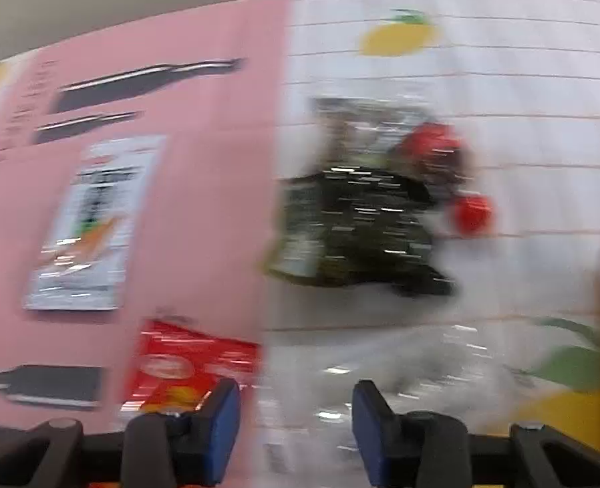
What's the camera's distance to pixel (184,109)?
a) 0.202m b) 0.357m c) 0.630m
b

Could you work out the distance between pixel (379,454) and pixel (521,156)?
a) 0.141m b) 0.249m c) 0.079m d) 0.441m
b

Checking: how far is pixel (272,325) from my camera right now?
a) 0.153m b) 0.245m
b

